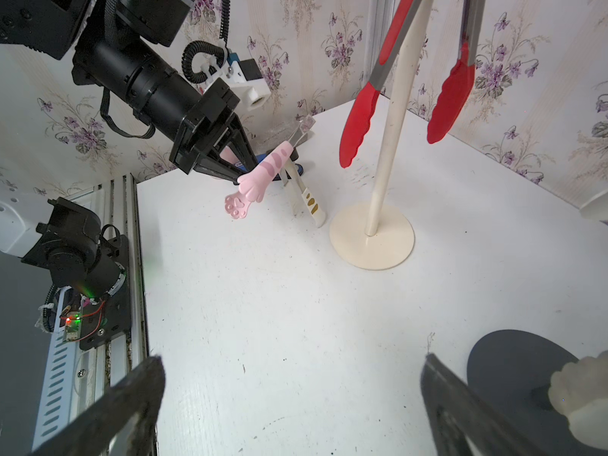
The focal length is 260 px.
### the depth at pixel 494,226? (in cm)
44.8cm

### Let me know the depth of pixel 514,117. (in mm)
532mm

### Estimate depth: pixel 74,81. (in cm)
23.4cm

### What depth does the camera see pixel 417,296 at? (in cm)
38.1cm

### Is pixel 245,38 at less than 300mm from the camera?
No

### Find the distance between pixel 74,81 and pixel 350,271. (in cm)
39.9cm

